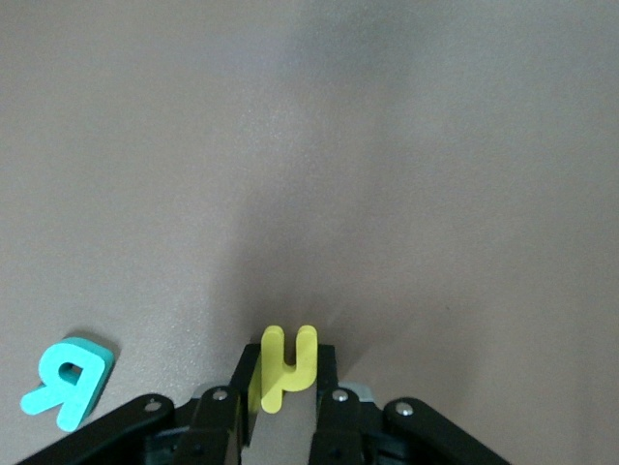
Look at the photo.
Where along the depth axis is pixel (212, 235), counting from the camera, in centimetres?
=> Approx. 15.5 cm.
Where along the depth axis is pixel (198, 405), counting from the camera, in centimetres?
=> Approx. 11.3 cm.
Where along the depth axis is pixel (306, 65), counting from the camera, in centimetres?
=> Approx. 15.3 cm.
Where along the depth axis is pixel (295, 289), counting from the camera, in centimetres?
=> Approx. 15.6 cm.
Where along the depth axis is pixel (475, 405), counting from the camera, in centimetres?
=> Approx. 15.8 cm.
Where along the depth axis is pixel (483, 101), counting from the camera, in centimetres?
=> Approx. 15.4 cm.
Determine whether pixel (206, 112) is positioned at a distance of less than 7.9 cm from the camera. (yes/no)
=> No.
